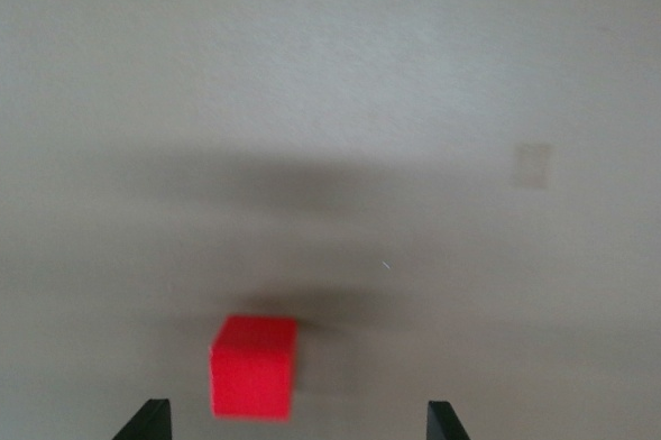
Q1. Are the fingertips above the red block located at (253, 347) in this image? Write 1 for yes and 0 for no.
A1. 0

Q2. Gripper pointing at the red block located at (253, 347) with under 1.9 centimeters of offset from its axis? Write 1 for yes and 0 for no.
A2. 0

